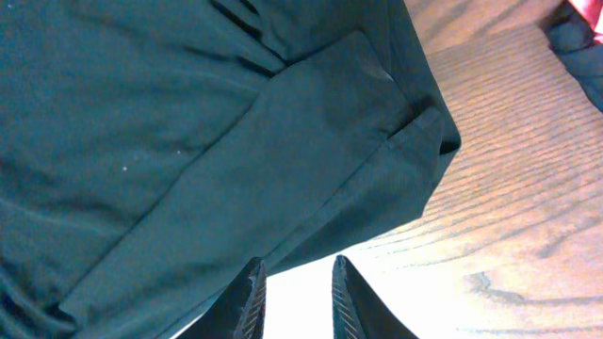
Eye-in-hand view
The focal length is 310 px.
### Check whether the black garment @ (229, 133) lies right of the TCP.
no

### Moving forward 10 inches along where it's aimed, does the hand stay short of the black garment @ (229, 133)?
no

